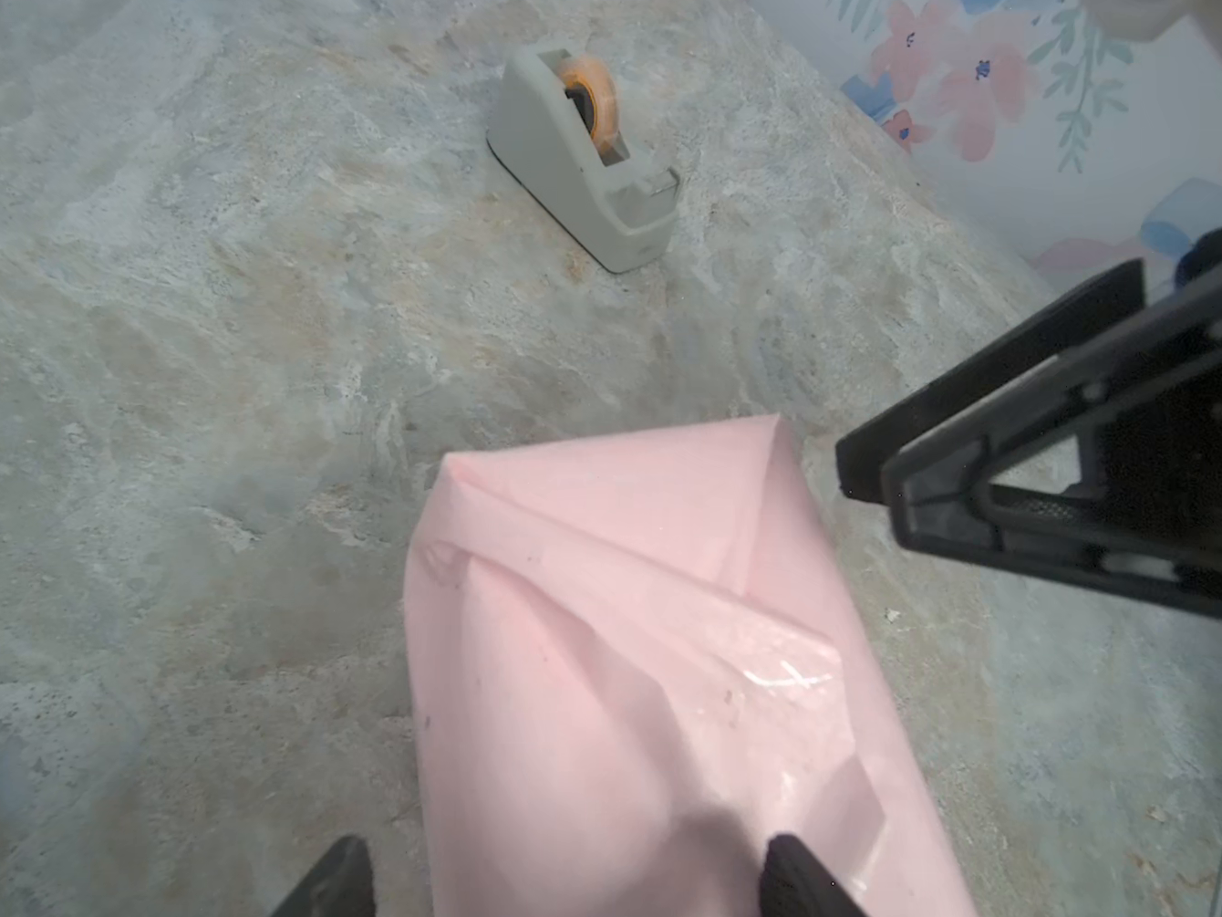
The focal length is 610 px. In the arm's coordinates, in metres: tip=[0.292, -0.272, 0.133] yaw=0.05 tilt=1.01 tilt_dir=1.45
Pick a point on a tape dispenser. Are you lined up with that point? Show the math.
Tape dispenser: pixel (583, 166)
Going straight down, the gripper lands at: (567, 869)
Gap right in the picture: about 0.034 m
Gap up in the picture: about 0.312 m
Picture right, in the arm's axes = (cos(yaw), sin(yaw)) = (cos(0.05), sin(0.05)) = (0.999, 0.050)
Picture up, in the arm's axes = (-sin(yaw), cos(yaw)) = (-0.050, 0.999)
Move = gap right * picture right + gap up * picture up = 0.034 * (0.999, 0.050) + 0.312 * (-0.050, 0.999) = (0.018, 0.313) m
Goal = tip + move = (0.292, -0.272) + (0.018, 0.313) = (0.310, 0.041) m
Distance to move = sqrt(0.018^2 + 0.313^2) = 0.314 m
Lined up (within 0.02 m)? 0.314 >= 0.02, so no
